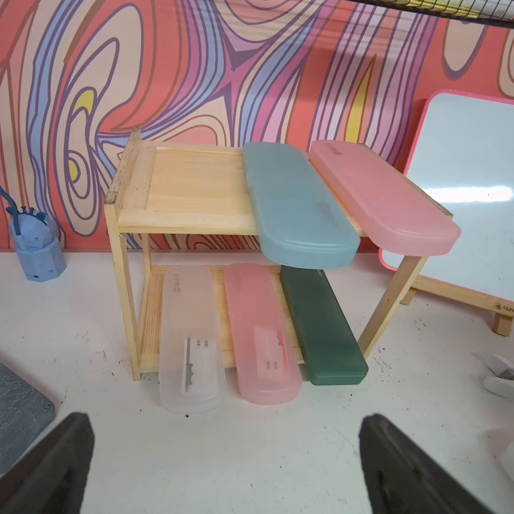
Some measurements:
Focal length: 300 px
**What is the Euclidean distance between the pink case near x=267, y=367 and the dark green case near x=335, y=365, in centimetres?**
approx 8.4 cm

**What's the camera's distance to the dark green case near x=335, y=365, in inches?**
14.3 in, roughly.

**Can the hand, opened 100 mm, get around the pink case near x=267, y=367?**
yes

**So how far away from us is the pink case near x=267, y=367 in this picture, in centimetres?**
35.9 cm from the camera.

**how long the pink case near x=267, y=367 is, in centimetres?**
I make the pink case near x=267, y=367 about 20.5 cm.

